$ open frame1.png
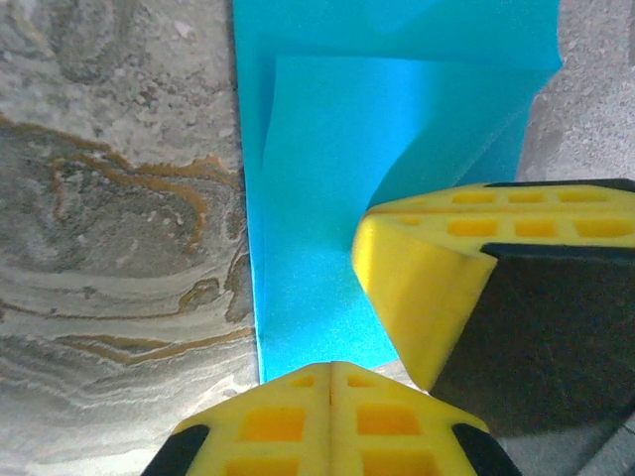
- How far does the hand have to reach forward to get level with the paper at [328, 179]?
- around 1 inch
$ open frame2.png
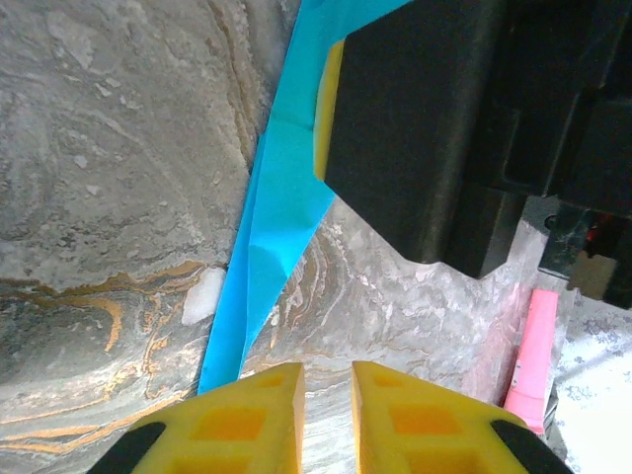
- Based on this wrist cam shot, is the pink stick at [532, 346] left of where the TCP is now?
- no
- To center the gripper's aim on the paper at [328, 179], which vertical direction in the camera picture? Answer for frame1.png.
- up
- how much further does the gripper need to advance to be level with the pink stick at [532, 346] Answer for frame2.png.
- around 9 inches
